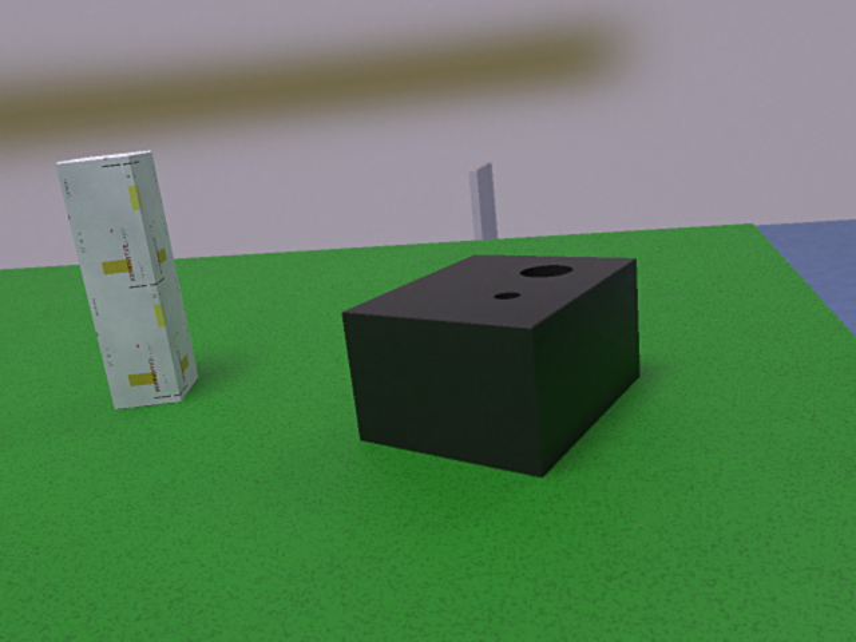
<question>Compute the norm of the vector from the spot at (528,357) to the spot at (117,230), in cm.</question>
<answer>27cm.</answer>
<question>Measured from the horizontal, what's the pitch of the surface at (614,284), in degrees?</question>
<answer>90°.</answer>
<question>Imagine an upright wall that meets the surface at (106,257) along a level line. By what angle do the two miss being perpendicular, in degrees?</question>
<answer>90°.</answer>
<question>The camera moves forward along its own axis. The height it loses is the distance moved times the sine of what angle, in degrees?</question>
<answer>16°.</answer>
